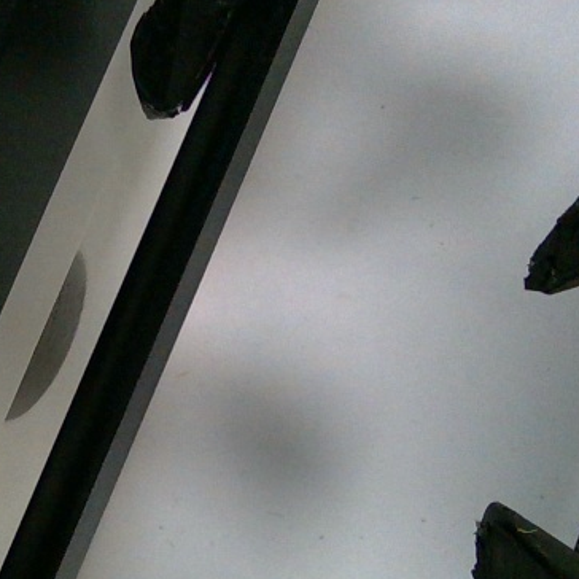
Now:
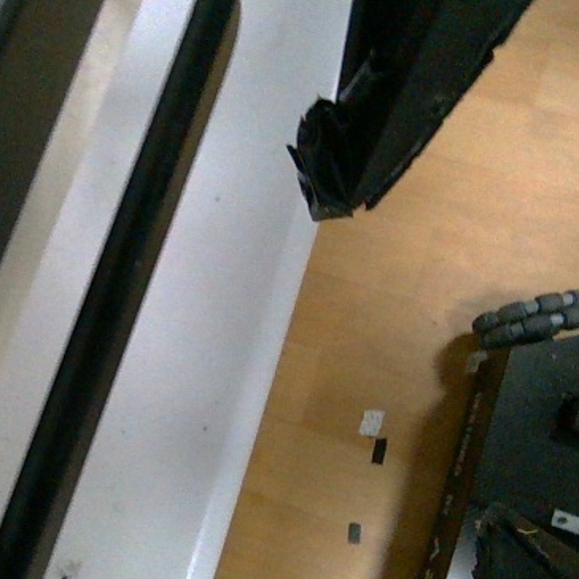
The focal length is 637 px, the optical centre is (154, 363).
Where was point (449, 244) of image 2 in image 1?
out of view
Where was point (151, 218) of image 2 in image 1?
moved
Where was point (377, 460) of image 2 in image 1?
hidden
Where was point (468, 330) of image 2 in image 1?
out of view
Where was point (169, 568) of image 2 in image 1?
out of view
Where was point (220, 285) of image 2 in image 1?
[554, 351]
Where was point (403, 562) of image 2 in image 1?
out of view
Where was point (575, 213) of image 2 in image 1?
out of view
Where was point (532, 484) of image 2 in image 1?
out of view
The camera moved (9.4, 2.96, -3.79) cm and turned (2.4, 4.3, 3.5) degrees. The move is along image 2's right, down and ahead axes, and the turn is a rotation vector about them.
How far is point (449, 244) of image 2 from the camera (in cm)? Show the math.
Same point in image 1: out of view, so can't triangulate
Estimated depth: about 97.4 cm
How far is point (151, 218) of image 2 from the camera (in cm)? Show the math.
Same point in image 1: it moved, so can't triangulate
Estimated depth: about 11.1 cm
